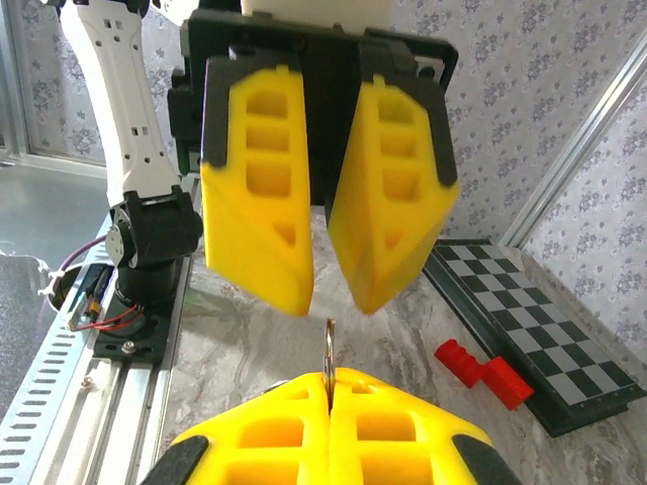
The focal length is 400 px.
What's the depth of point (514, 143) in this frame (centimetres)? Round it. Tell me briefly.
Estimated at 81 cm.

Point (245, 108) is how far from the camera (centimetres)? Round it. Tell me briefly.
About 10 cm.

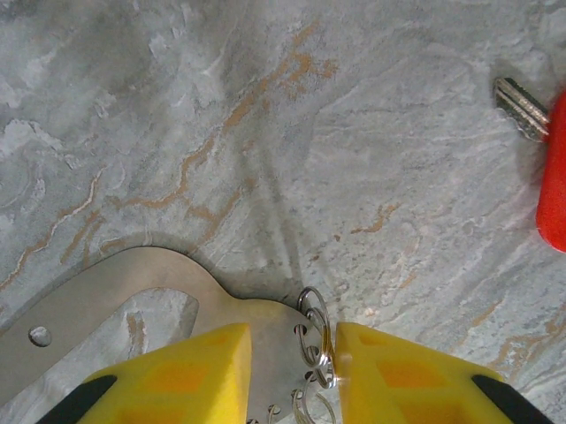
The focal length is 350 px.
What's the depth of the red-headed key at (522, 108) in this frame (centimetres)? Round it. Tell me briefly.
Estimated at 9 cm.

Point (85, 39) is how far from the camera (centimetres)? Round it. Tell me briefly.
About 9 cm.

